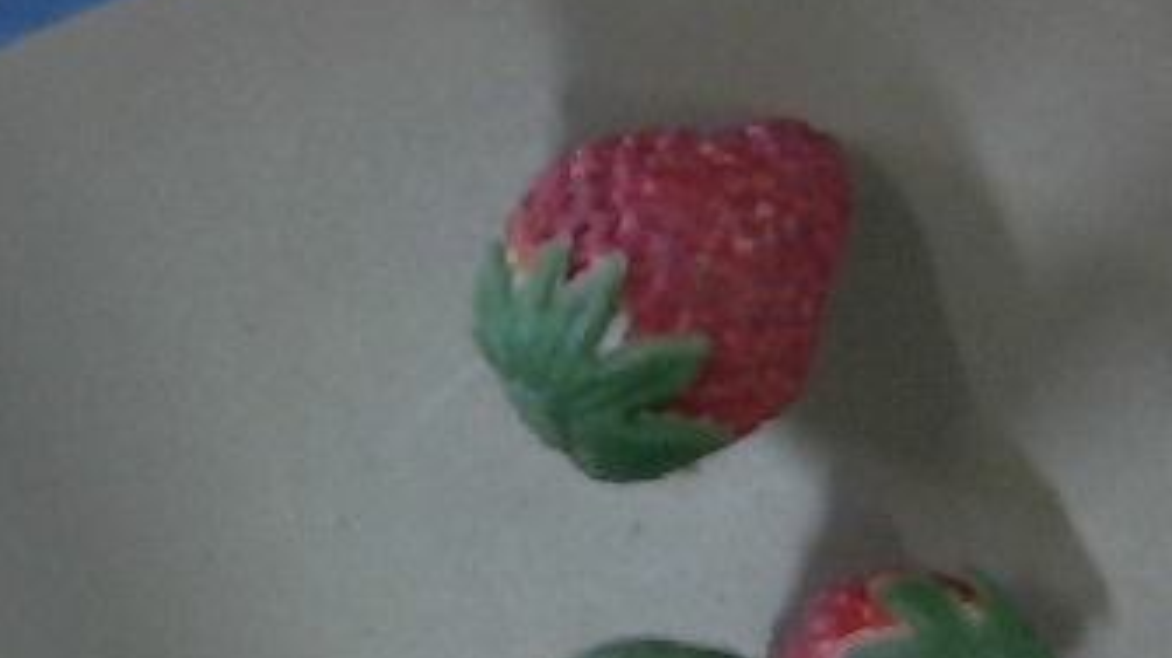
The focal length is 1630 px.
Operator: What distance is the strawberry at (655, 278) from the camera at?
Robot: 15.0 cm
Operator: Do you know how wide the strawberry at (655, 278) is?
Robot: 3.4 cm
